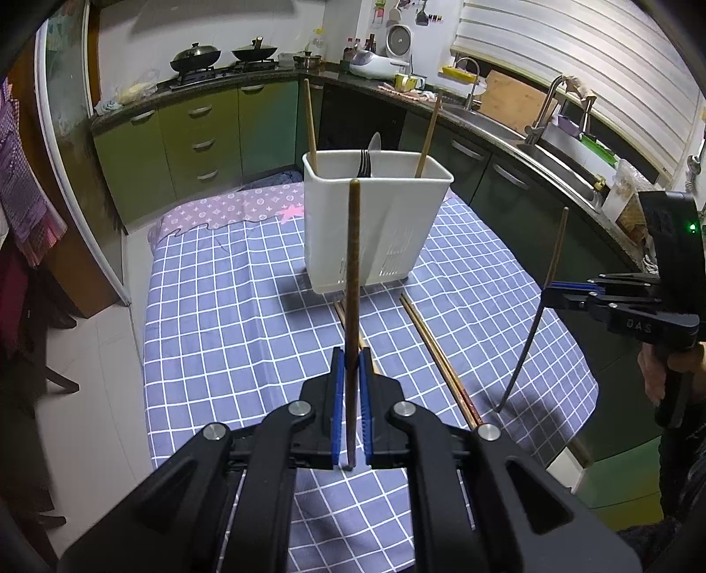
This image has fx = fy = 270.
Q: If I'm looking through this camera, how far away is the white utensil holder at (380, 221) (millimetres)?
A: 255 mm
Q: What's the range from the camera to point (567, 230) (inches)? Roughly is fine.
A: 24 in
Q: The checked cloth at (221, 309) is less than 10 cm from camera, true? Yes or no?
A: no
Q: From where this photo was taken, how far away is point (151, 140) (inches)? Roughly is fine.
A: 39 in
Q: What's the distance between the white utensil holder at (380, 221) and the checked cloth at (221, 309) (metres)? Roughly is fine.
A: 0.20 m
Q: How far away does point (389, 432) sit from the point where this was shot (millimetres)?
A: 73 mm
